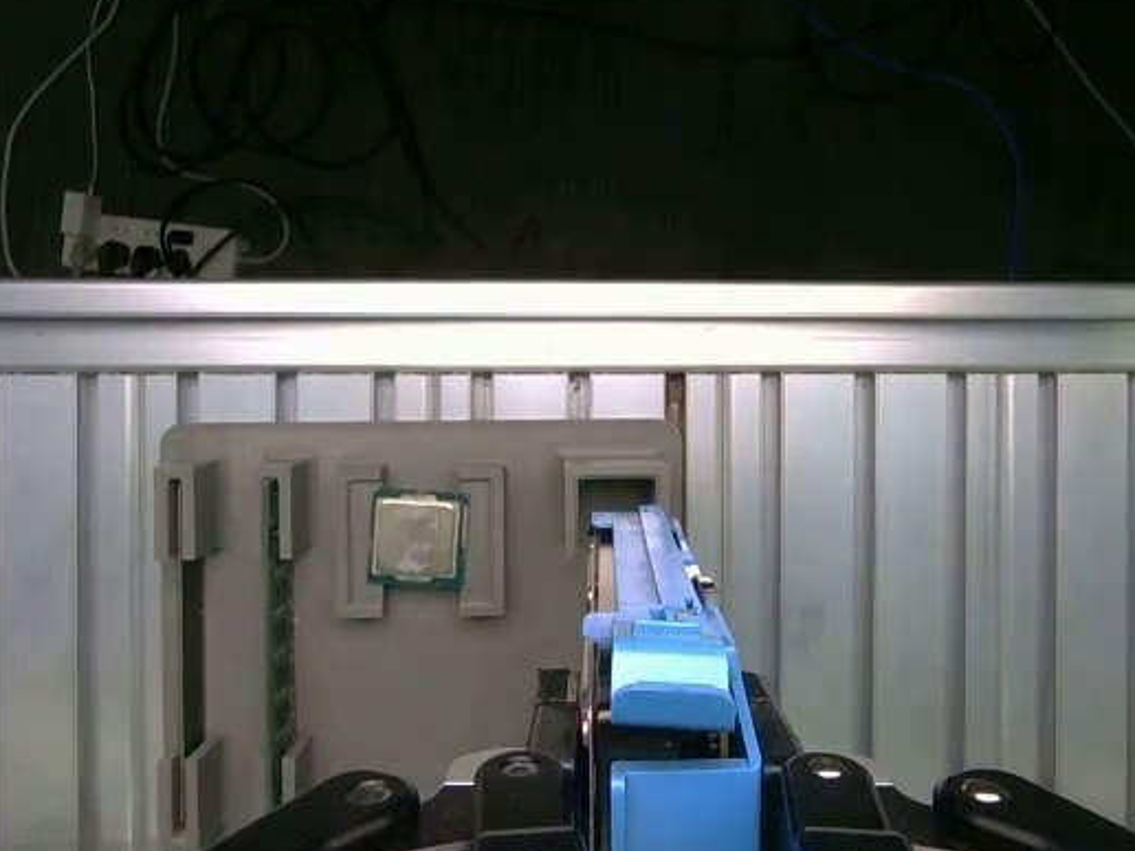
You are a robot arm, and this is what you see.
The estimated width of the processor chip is 0.035 m.
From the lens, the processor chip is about 0.334 m away.
